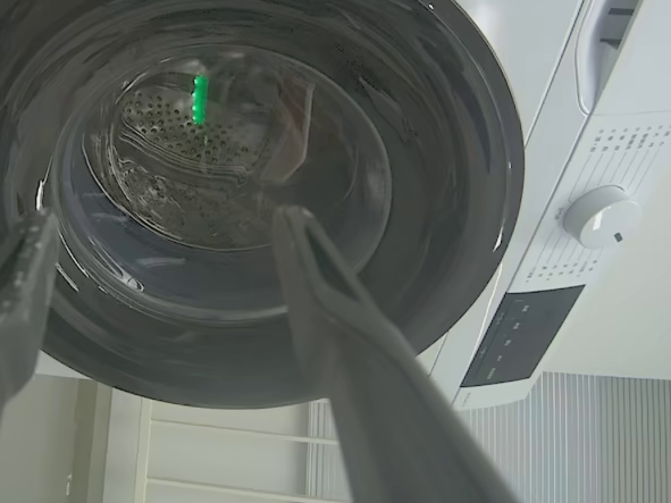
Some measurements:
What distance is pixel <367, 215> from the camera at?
Estimated at 0.535 meters.
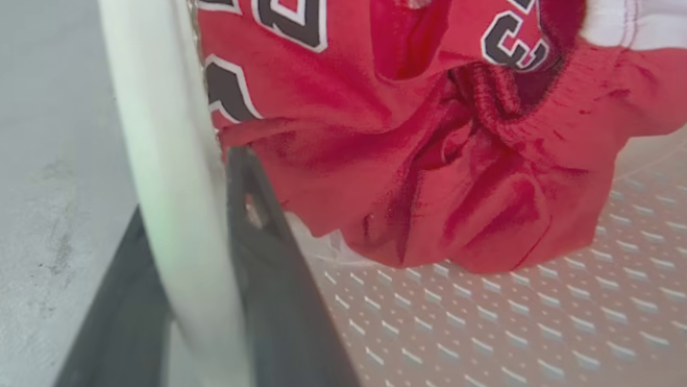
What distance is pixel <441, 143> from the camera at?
Estimated at 0.230 meters.
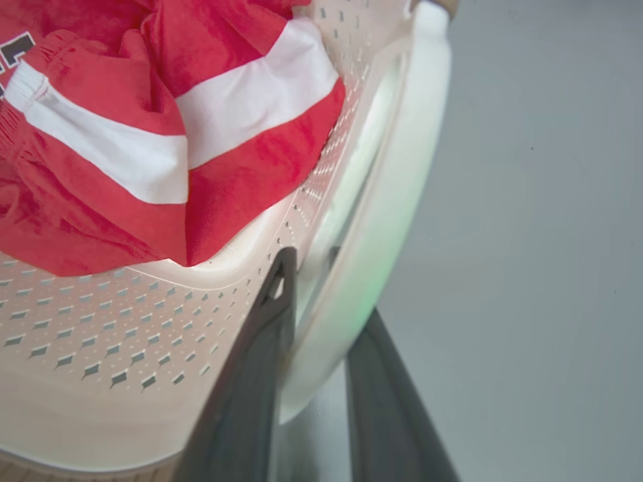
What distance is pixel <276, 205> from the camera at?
Estimated at 0.244 meters.
